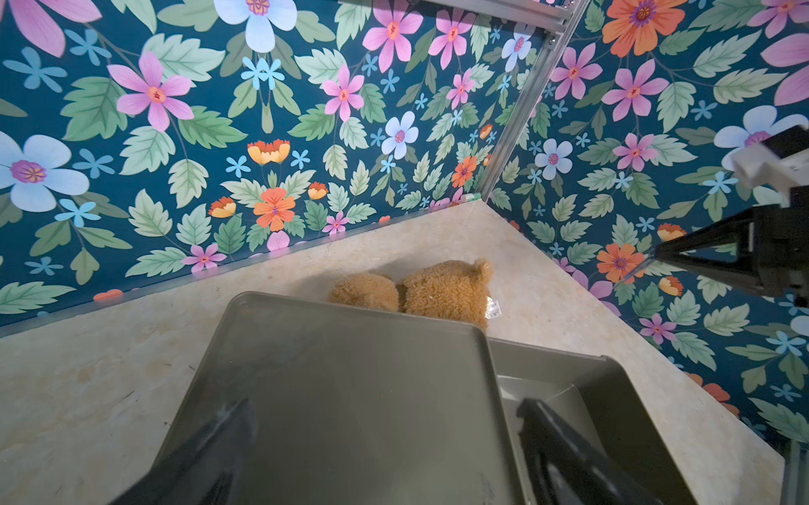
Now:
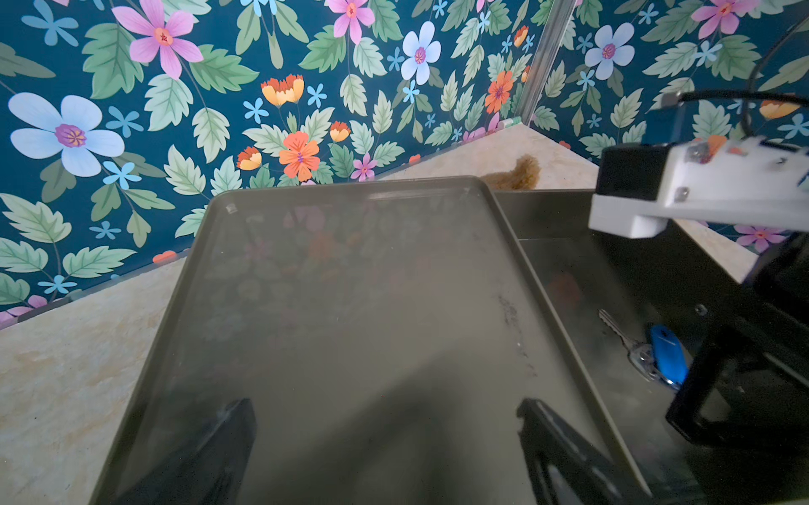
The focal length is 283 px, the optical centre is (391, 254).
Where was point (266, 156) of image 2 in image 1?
[240, 206]
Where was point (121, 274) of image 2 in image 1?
[51, 311]
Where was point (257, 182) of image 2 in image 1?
[227, 229]
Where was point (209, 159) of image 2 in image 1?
[180, 205]
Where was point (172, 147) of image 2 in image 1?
[142, 191]
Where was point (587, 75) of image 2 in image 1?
[536, 173]
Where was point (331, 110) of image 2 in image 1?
[312, 172]
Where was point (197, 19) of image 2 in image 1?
[195, 84]
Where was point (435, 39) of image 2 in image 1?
[414, 125]
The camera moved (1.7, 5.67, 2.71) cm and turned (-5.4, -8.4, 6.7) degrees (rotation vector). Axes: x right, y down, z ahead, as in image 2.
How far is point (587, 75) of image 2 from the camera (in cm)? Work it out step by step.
Same point in image 1: (536, 173)
Lens distortion: small, but non-square pixels can throw off triangulation
Depth by eye ≈ 60.9 cm
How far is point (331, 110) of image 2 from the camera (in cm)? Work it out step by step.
Same point in image 1: (312, 172)
Lens distortion: small, but non-square pixels can throw off triangulation
Depth by eye ≈ 47.6 cm
